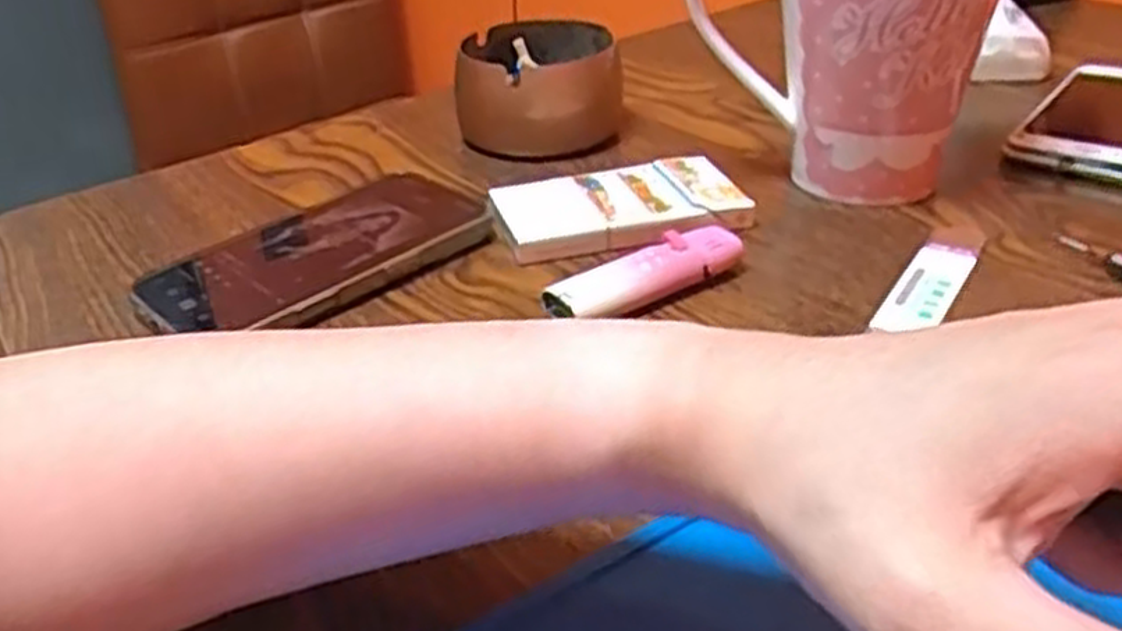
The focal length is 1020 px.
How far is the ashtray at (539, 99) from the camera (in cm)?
55.6
